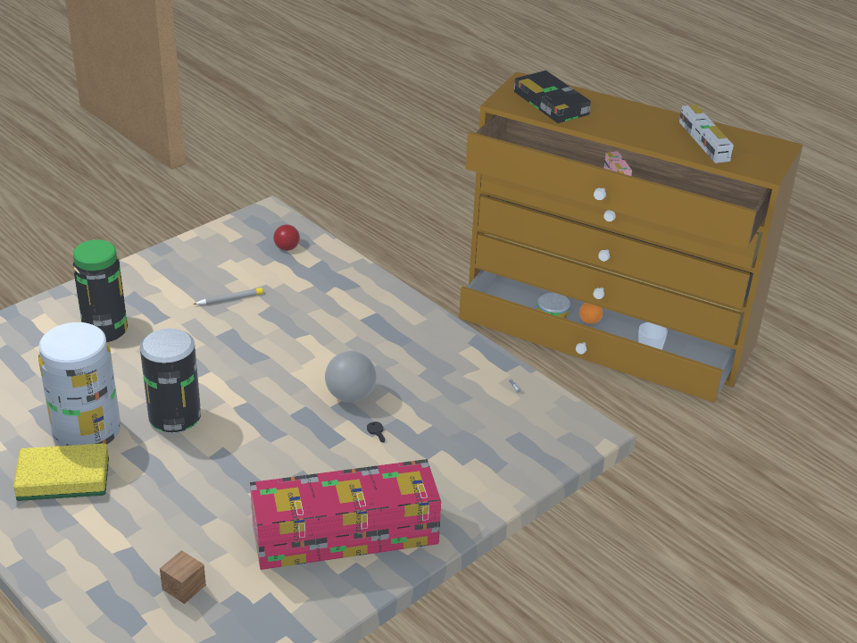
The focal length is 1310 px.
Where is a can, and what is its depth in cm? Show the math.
Position in the image: (170, 379)
Edge pixels: (165, 328), (175, 432)
Size in pixels = √((175 − 165)² + (432 − 328)²) = 104 px
Actual size ≈ 13.3 cm
Distance = focal length × actual size ÷ size in pixels = 1310 × 13.3 ÷ 104 = 167.5 cm
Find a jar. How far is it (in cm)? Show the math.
Position in the image: (79, 385)
Edge pixels: (69, 322), (87, 443)
Size in pixels = √((87 − 69)² + (443 − 322)²) = 122 px
Actual size ≈ 15.0 cm
Distance = focal length × actual size ÷ size in pixels = 1310 × 15.0 ÷ 122 = 161.1 cm
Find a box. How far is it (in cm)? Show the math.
Position in the image: (345, 513)
Edge pixels: (252, 526), (440, 499)
Size in pixels = √((440 − 252)² + (526 − 499)²) = 190 px
Actual size ≈ 21.0 cm
Distance = focal length × actual size ÷ size in pixels = 1310 × 21.0 ÷ 190 = 144.8 cm
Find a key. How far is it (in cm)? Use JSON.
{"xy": [376, 430], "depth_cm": 166.5}
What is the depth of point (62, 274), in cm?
350.0
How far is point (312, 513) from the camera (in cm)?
145.2
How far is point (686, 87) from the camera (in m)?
4.510
